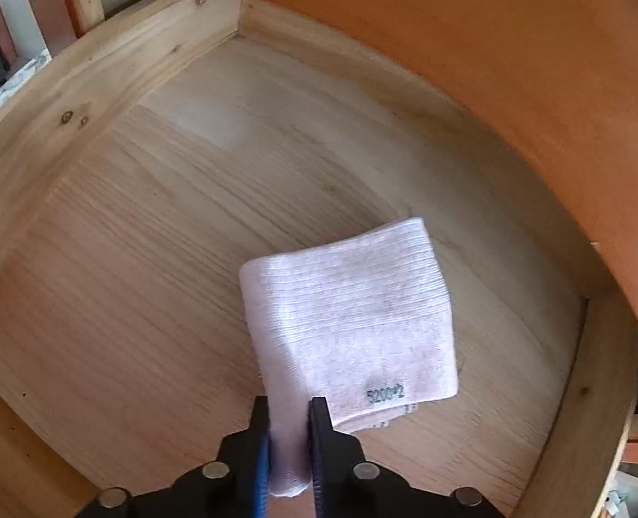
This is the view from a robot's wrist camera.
Query: Which of the point at (399, 100) and the point at (114, 133) is at the front, depth-wise?
Result: point at (114, 133)
Query: Note to self: check how much farther the point at (117, 269) is from the camera than the point at (141, 517). In mm, please.
Result: 86
Query: Estimate depth: the point at (300, 118). In mm, please.
Result: 189
Query: If I'm looking through this camera, how far away is the point at (189, 302) in mm?
Result: 142
